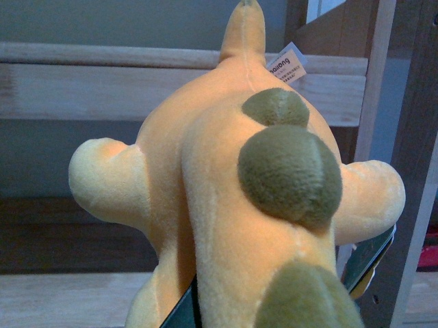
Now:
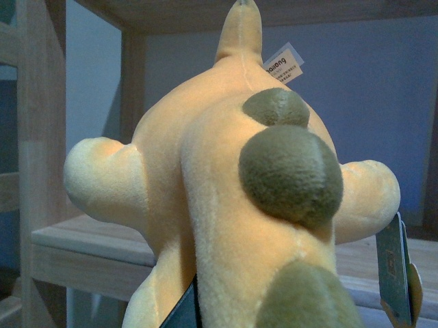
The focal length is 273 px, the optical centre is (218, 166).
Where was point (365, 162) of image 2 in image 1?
moved
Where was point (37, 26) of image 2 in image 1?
out of view
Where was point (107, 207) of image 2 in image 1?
moved
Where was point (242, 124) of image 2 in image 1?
moved
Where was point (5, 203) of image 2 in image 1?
out of view
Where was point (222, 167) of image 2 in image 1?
moved
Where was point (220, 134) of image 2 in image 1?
moved
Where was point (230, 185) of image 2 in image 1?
moved
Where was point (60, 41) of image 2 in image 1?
out of view
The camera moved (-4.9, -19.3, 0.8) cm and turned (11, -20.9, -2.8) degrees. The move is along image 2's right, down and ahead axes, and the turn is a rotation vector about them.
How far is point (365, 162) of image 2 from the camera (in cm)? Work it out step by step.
Match in image 1: it moved, so can't triangulate
Estimated depth ≈ 15.7 cm
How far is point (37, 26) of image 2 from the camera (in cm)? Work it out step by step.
Match in image 1: out of view, so can't triangulate
Estimated depth ≈ 37.5 cm
